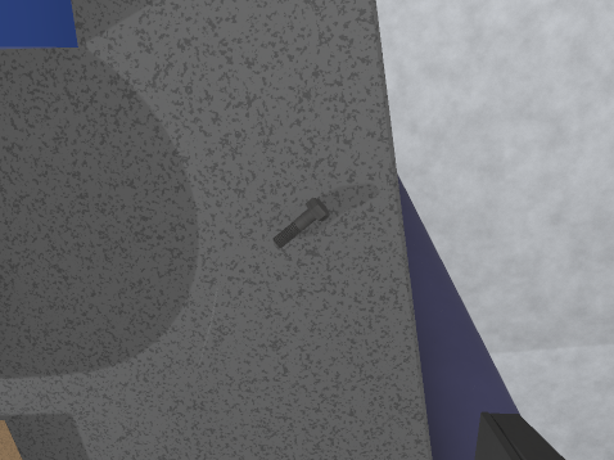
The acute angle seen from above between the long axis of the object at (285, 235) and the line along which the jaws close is 43°.
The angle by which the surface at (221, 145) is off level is 0°.
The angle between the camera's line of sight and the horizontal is 67°.
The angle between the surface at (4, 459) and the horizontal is 90°.
